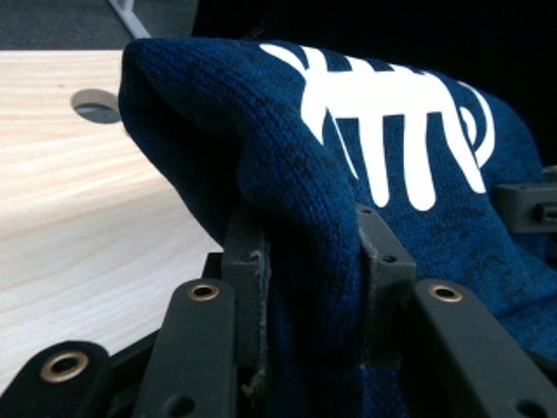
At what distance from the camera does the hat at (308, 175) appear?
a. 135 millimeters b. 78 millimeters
b

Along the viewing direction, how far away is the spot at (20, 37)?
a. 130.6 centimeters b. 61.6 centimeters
a

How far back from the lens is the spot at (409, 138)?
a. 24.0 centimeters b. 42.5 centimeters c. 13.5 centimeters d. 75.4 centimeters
c

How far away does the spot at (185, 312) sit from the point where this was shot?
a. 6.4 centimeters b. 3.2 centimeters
a

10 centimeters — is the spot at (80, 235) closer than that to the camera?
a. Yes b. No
b

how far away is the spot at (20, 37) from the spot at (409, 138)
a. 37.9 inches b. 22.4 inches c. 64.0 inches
c

